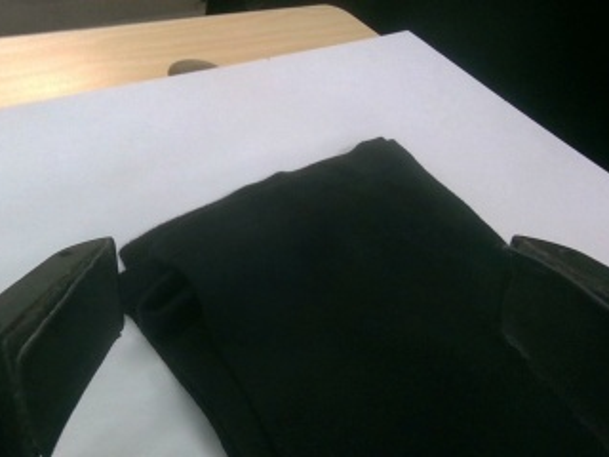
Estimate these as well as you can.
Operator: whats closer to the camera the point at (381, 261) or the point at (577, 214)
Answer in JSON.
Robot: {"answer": "point at (381, 261)"}
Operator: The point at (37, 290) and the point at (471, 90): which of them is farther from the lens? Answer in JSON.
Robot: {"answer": "point at (471, 90)"}
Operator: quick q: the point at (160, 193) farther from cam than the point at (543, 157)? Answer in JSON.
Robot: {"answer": false}
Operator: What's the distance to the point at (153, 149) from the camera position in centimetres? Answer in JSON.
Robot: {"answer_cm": 22.5}
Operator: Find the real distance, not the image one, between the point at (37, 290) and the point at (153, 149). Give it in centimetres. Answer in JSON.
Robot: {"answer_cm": 17.3}
